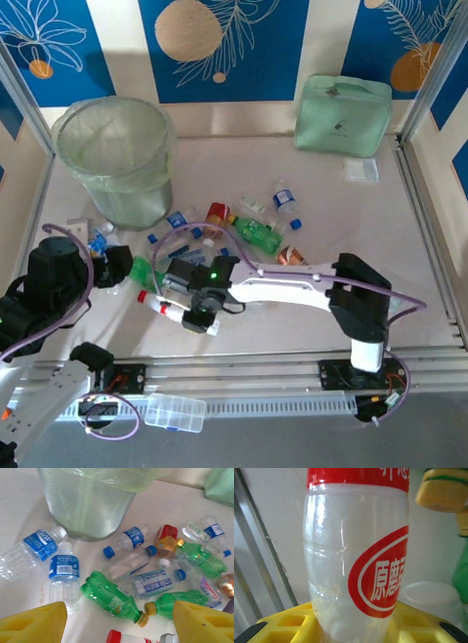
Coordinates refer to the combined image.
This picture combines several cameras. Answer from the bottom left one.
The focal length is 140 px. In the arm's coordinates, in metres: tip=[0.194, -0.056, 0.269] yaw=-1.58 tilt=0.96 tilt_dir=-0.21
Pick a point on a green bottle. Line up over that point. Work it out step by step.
Green bottle: at (111, 597)
Going straight down, the gripper lands at: (89, 623)
Gap right in the picture ~ 0.038 m
Gap up in the picture ~ 0.047 m
Picture right, in the arm's axes = (cos(yaw), sin(yaw)) = (cos(-1.58), sin(-1.58)) = (-0.009, -1.000)
Picture up, in the arm's axes = (-sin(yaw), cos(yaw)) = (1.000, -0.009)
Move = gap right * picture right + gap up * picture up = 0.038 * (-0.009, -1.000) + 0.047 * (1.000, -0.009) = (0.047, -0.038) m
New position = tip + move = (0.194, -0.056) + (0.047, -0.038) = (0.241, -0.094) m
Length of the move = sqrt(0.047**2 + (-0.038)**2) = 0.060 m
Already lined up (within 0.02 m)? 0.060 >= 0.02, so no
